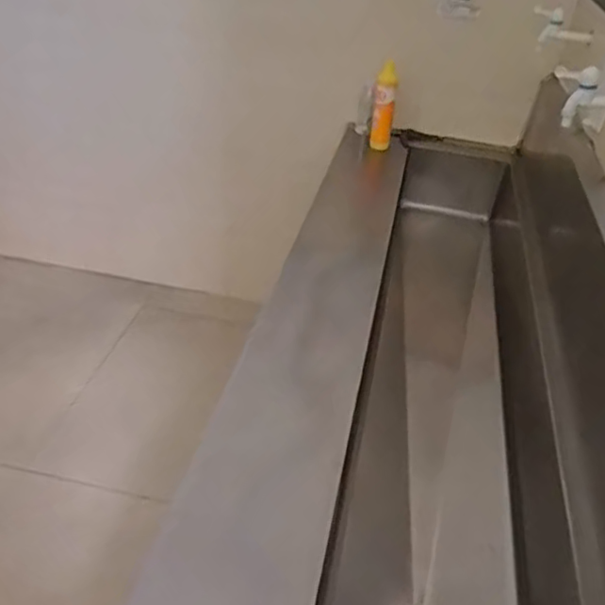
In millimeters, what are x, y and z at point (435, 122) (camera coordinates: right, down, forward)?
(394, -533, 1798)

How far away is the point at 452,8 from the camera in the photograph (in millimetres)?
1566

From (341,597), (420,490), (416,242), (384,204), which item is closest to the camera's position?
(341,597)

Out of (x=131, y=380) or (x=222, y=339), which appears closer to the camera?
(x=131, y=380)

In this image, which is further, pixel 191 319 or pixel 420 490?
pixel 191 319

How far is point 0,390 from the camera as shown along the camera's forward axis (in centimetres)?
185.0

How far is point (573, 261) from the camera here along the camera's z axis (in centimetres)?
114.3

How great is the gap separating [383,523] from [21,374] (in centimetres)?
135.6

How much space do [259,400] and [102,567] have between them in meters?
0.84

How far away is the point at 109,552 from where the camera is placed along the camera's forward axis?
147.8 centimetres

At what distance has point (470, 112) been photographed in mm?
1744

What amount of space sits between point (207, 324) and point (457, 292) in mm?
976

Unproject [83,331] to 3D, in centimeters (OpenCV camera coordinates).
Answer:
(-75.3, 9.9, 209.1)

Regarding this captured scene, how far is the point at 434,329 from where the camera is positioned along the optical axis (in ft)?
5.16

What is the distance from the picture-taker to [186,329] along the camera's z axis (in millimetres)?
2184

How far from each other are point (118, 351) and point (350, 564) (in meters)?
1.33

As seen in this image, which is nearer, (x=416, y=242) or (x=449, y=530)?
(x=449, y=530)

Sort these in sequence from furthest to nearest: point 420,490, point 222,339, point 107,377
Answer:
1. point 222,339
2. point 107,377
3. point 420,490

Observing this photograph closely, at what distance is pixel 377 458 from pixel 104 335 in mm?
1295

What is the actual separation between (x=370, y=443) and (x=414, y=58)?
3.664 feet

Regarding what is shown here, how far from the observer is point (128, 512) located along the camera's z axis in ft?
5.05

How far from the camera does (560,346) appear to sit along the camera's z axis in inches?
42.59

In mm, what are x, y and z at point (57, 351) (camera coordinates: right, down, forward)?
(-806, 160, 2004)
